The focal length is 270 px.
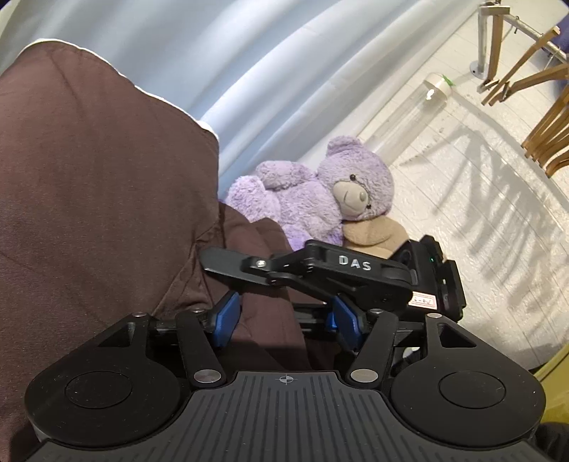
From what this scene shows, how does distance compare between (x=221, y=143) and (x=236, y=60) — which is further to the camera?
(x=221, y=143)

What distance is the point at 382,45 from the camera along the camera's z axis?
0.508 m

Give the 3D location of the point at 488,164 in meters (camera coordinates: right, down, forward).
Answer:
(0.538, -0.180, 0.531)

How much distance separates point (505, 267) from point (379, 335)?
66.9 cm

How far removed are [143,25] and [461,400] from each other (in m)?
0.463

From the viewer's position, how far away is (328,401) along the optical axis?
51 millimetres

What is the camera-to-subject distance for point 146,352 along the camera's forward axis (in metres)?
0.066

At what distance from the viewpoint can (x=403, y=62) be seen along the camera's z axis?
0.589 meters

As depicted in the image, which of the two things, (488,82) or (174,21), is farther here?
(488,82)

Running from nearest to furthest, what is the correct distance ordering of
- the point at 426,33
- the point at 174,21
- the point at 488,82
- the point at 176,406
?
the point at 176,406 < the point at 174,21 < the point at 488,82 < the point at 426,33

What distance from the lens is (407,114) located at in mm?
609

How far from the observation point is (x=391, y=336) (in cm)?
7.8

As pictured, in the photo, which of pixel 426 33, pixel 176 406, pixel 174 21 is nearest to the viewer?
pixel 176 406

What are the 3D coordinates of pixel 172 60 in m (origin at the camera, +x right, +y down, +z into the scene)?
(-0.175, -0.271, 0.327)

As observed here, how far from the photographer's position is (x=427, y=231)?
600 mm

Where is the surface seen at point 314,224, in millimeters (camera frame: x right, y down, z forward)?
(62, -18, 538)

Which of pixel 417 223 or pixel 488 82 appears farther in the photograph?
pixel 417 223

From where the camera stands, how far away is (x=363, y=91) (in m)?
0.602

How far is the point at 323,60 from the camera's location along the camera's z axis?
1.552 ft

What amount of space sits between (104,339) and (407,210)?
682 millimetres

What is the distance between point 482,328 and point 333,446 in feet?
2.284

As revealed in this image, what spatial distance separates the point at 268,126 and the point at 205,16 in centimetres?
28.0

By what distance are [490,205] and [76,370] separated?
759 mm
